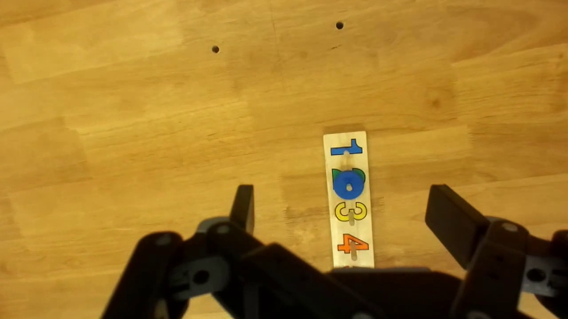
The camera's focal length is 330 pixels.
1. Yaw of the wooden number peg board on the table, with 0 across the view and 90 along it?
84 deg
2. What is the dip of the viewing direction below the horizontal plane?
76 deg
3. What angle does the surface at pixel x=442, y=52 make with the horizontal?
0 deg
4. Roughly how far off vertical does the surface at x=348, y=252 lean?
87 deg
